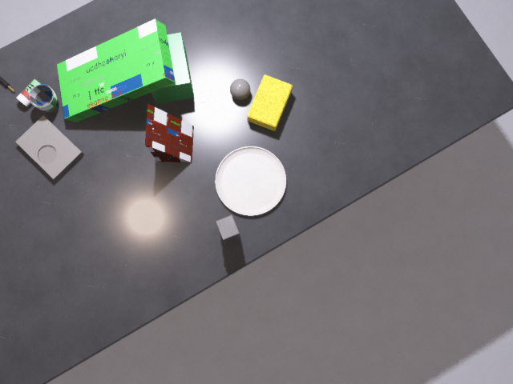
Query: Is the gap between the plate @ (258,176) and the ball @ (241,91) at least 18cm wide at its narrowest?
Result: no
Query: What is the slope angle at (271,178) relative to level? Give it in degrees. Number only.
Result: 0
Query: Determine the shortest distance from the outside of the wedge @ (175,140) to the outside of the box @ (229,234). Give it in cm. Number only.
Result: 14
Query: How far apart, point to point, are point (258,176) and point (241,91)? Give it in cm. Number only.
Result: 16
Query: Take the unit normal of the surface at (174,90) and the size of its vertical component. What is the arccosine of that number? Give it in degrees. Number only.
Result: 90
